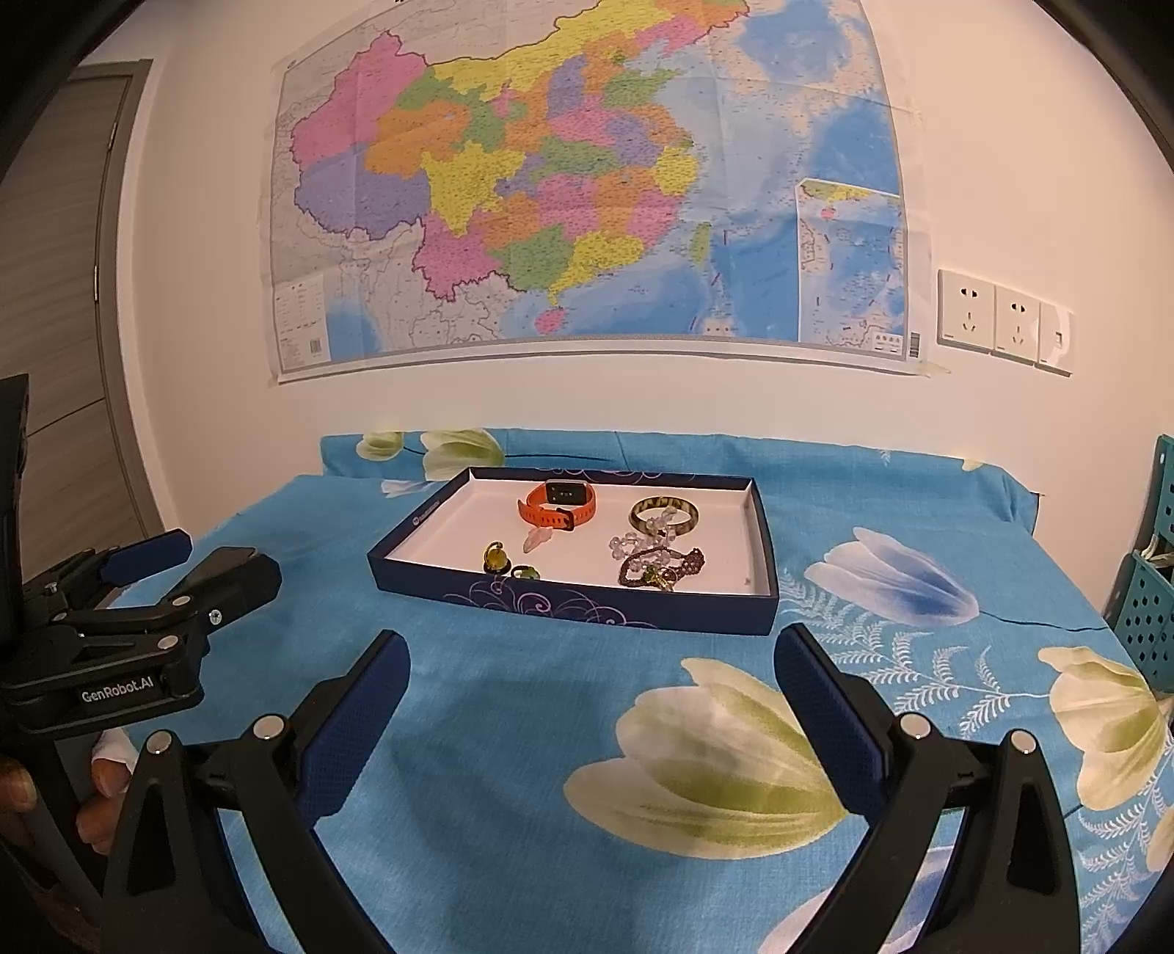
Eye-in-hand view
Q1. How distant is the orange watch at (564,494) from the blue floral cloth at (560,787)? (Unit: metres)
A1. 0.297 m

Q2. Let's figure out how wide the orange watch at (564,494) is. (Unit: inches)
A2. 2.9 in

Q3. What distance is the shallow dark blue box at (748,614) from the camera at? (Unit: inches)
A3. 10.3 in

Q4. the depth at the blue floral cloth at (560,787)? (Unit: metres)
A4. 0.182 m

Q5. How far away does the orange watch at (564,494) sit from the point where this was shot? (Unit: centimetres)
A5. 44.1 cm

